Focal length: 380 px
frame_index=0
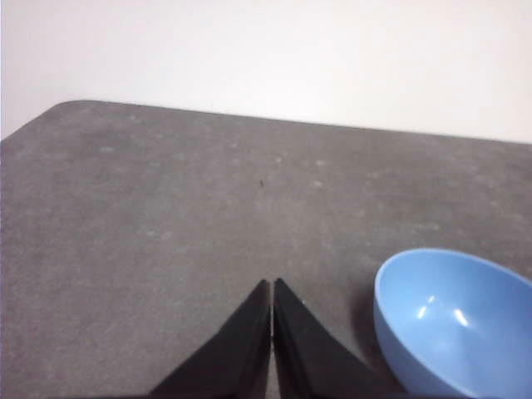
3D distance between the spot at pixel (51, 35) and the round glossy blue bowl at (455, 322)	0.704 metres
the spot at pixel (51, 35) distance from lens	0.623 metres
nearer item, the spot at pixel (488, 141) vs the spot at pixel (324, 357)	The spot at pixel (324, 357)
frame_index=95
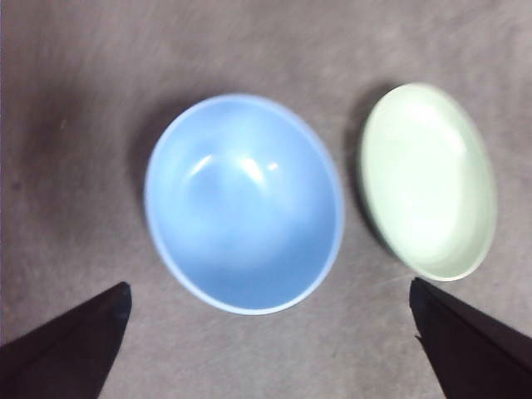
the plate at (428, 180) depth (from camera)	0.407 metres
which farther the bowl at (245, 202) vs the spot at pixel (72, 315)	The bowl at (245, 202)
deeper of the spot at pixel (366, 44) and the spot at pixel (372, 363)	The spot at pixel (366, 44)
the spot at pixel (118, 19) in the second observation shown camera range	0.265 metres
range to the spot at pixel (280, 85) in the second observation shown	0.330 metres
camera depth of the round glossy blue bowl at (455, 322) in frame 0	0.294 metres
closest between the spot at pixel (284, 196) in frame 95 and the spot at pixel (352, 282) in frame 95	The spot at pixel (284, 196) in frame 95
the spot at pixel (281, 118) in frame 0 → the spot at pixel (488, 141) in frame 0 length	0.426 metres
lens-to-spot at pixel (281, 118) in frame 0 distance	0.726 metres
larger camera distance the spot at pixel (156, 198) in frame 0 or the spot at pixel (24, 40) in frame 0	The spot at pixel (24, 40) in frame 0
